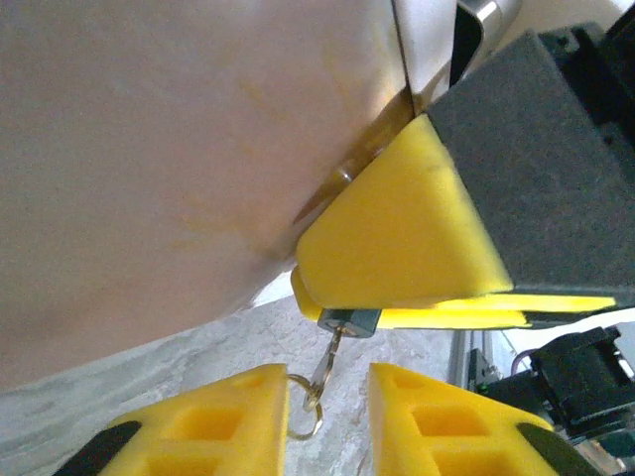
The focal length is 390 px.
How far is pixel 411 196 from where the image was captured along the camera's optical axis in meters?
0.060

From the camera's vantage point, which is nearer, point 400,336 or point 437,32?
point 437,32

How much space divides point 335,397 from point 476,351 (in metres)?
0.316

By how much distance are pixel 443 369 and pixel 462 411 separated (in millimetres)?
384

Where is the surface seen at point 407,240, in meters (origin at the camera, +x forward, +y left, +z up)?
(0.062, -0.015, 0.000)

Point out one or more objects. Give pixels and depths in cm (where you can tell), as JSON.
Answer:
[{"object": "small blue padlock", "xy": [349, 321], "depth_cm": 8.2}, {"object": "key", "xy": [324, 371]}]

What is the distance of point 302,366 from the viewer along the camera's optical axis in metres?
0.243

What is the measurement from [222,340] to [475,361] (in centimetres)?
37.7

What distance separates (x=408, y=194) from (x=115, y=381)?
0.474 ft

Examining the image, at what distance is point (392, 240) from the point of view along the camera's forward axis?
0.208 feet

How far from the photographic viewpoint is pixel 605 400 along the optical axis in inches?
12.41

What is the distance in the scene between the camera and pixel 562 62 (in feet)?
0.214

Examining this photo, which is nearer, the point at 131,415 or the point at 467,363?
the point at 131,415

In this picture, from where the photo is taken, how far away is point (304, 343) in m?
0.257

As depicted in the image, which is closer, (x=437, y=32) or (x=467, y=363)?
(x=437, y=32)

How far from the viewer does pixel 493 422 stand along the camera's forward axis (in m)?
0.063

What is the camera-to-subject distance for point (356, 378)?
28.3 centimetres

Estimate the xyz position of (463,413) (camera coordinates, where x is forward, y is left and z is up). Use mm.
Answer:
(70, -27, -32)
